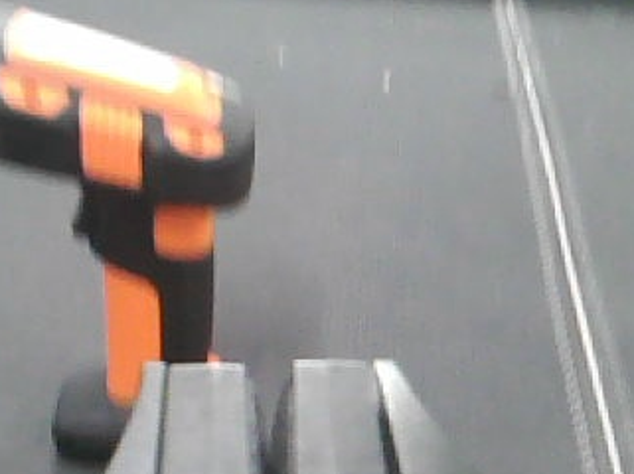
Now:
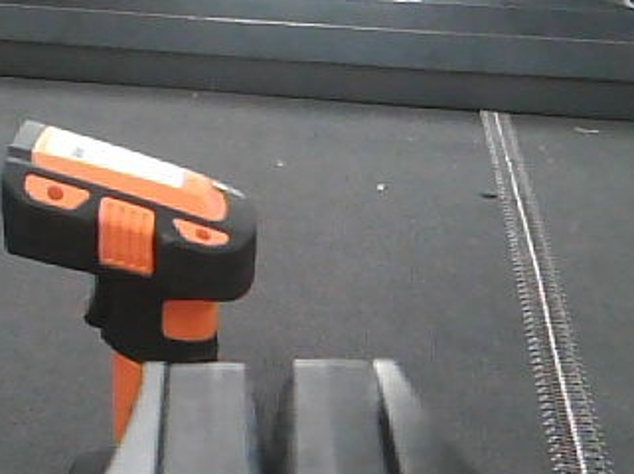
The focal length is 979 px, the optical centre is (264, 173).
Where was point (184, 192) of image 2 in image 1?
[175, 95]
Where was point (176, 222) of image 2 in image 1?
[167, 130]
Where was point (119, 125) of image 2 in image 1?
[112, 16]
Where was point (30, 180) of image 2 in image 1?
[7, 88]
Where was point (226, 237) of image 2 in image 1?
[221, 149]
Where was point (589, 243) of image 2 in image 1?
[605, 142]
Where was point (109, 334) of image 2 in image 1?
[99, 252]
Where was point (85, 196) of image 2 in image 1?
[69, 106]
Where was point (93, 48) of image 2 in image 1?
out of view
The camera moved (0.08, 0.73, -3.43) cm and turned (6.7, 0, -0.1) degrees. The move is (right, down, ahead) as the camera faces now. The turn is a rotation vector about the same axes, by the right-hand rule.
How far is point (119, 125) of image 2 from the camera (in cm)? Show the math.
Match in image 1: (112, 16)
Lens distortion: small
With the camera's turn undone = (112, 16) rotated by (-6.7, 0, 0.1) degrees = (114, 132)
Shift in y = 132 - 125 = 7 px, too small to triangulate
Depth by eye ≈ 92.5 cm
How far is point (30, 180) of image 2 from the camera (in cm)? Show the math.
Match in image 1: (7, 88)
Lens distortion: small
With the camera's turn undone = (7, 88) rotated by (-6.7, 0, 0.1) degrees = (8, 202)
Shift in x = 8 - 30 = -22 px
Pixels from centre = 8 - 264 = -256 px
Depth = (focal length * move right - pixels from centre * move ahead) / shift = (979 * 0.08 - (-256) * (-3.43)) / (-22) = (78.32 - 878.08) / (-22) = -799.76 / (-22) = 36.4 cm
